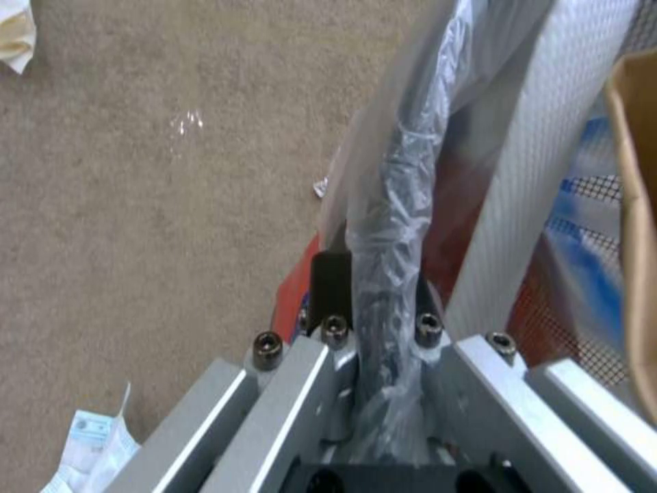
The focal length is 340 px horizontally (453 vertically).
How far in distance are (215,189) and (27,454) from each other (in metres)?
0.272

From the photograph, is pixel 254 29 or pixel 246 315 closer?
pixel 246 315

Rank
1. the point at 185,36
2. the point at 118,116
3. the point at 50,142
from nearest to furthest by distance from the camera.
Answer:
1. the point at 50,142
2. the point at 118,116
3. the point at 185,36

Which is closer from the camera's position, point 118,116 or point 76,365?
point 76,365

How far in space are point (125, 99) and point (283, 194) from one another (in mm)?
222

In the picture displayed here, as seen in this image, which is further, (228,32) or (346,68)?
(346,68)

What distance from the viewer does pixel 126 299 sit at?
0.367m

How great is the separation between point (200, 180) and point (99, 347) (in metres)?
0.184

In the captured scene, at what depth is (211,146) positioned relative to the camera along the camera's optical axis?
45.6 centimetres

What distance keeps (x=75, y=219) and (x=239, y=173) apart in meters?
0.190

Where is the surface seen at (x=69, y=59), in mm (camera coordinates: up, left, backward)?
(175, 327, -418)

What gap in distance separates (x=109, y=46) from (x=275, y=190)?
260 mm

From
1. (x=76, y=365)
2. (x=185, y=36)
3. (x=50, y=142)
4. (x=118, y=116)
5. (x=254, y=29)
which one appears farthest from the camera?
(x=254, y=29)

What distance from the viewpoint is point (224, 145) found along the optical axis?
18.27 inches

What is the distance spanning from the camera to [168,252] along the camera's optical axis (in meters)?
0.397

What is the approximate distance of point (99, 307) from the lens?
0.356 m

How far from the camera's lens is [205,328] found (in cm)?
38.9

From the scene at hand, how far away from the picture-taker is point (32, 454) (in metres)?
0.304

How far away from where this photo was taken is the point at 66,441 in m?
0.315

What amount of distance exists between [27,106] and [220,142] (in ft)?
0.704

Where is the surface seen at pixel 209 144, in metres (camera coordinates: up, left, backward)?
(0.103, 0.162, -0.456)

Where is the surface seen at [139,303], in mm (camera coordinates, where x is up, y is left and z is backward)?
(-48, 211, -371)

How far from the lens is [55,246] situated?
356mm
